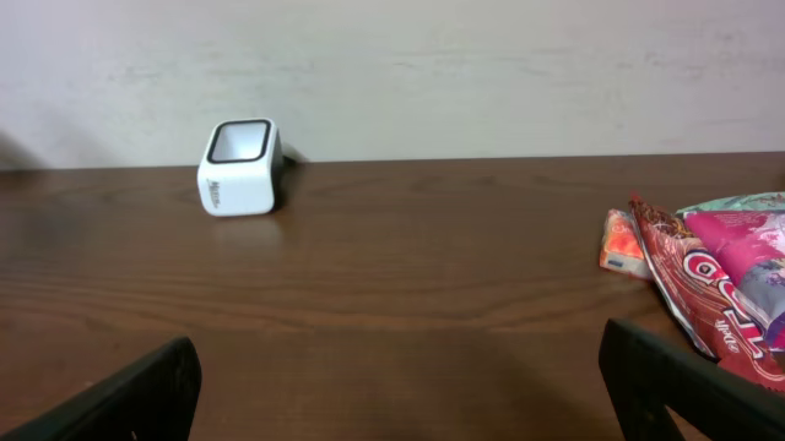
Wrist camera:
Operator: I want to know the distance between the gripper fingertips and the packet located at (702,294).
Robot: about 31.6 cm
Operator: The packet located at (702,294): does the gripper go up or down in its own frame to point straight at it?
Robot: down
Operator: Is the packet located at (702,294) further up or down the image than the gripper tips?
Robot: up
